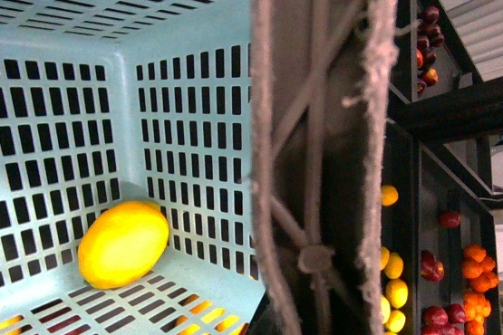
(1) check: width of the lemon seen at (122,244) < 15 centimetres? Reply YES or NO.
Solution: YES
